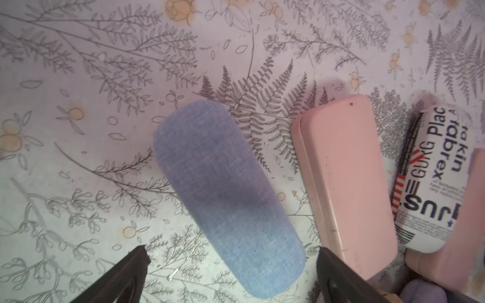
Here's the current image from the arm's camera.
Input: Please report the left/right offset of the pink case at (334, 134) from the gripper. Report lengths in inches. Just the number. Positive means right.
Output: +3.2
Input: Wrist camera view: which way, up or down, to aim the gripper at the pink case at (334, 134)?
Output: up
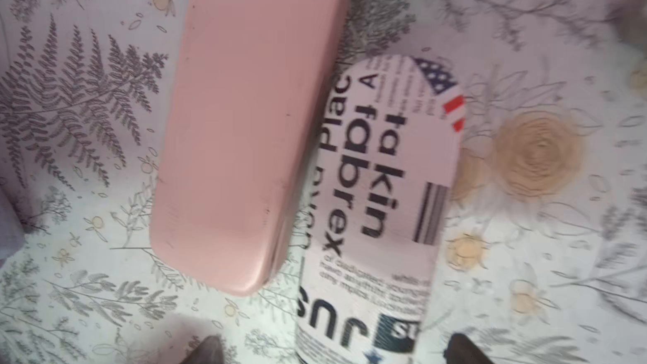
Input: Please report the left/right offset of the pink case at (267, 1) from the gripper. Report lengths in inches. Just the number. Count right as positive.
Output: -1.2
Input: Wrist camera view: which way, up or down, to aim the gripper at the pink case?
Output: up
